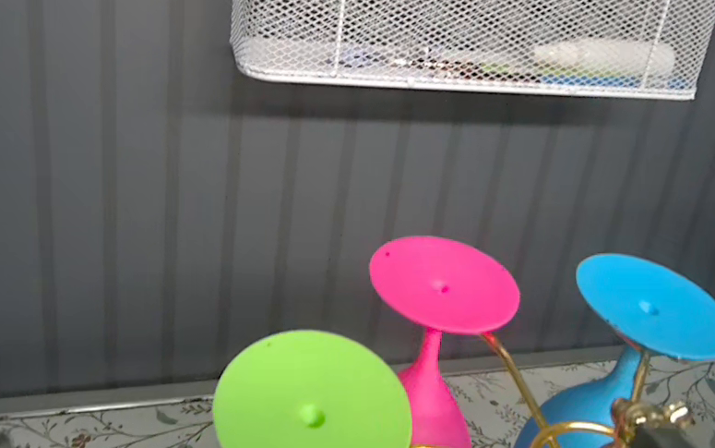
sensor-to-spot at pixel (x=339, y=366) distance - 27 cm
sensor-to-spot at pixel (x=576, y=66) distance - 49 cm
sensor-to-spot at pixel (x=149, y=298) distance - 64 cm
